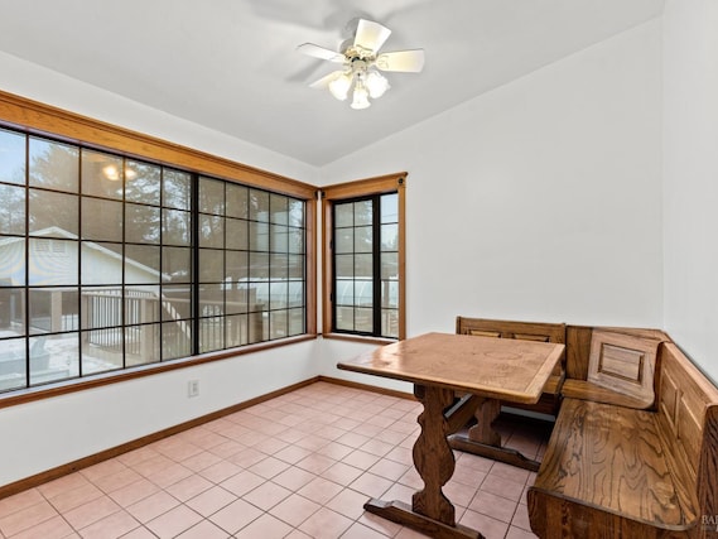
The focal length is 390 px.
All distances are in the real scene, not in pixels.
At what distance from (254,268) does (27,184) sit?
1.98 metres

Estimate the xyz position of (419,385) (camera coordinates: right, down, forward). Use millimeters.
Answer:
(314, 608, 2051)

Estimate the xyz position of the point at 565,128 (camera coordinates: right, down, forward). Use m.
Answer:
(1.66, -1.14, 3.21)

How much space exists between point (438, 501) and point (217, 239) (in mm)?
2763

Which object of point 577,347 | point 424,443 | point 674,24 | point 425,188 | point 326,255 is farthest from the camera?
point 326,255

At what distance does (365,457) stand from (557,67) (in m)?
3.40

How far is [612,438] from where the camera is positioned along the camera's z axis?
199cm

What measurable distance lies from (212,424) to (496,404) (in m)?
2.33

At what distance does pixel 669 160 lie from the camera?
2623mm

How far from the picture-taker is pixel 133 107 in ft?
9.16

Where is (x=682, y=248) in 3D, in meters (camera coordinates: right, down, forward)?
(1.85, -0.12, 2.32)

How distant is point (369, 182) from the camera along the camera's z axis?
4.25m

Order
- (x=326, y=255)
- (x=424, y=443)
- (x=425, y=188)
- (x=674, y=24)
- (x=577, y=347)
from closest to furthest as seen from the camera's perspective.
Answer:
1. (x=424, y=443)
2. (x=674, y=24)
3. (x=577, y=347)
4. (x=425, y=188)
5. (x=326, y=255)

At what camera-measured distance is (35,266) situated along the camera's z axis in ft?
7.91

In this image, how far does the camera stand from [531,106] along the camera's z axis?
11.0 ft

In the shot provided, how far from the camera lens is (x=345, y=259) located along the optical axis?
461cm

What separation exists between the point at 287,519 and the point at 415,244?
2.66 m

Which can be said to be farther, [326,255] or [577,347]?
[326,255]

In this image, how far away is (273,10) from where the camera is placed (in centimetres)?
221

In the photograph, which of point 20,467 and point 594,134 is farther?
point 594,134

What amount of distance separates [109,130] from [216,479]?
247cm

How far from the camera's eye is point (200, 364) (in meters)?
3.28

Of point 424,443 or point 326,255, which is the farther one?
point 326,255
